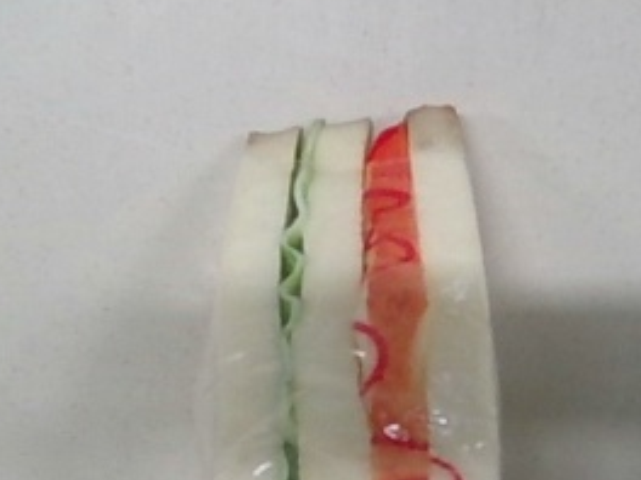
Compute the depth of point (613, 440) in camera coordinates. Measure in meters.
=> 0.214 m.
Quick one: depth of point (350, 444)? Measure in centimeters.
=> 14.6 cm.
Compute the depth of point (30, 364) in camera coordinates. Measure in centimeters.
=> 22.1 cm.
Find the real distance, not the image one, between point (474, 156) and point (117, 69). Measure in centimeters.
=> 7.9 cm.
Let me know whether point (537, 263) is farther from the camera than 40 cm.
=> No.
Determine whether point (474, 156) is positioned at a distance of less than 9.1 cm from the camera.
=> No.
